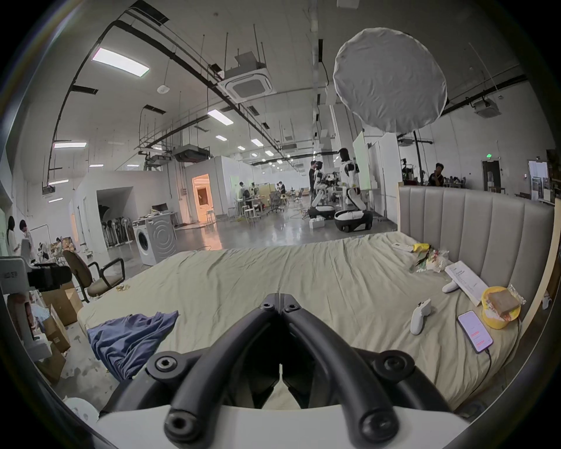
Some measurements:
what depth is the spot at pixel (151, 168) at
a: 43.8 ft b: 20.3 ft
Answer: b
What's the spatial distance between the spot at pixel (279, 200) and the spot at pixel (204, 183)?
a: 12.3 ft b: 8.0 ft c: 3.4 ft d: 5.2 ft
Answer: a
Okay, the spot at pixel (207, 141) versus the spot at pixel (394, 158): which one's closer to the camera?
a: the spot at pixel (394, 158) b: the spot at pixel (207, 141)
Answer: a
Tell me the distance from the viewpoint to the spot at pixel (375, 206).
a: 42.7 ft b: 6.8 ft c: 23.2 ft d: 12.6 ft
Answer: d
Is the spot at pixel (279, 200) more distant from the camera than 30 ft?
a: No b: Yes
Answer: a
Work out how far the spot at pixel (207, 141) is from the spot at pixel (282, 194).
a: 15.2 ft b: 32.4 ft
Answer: a
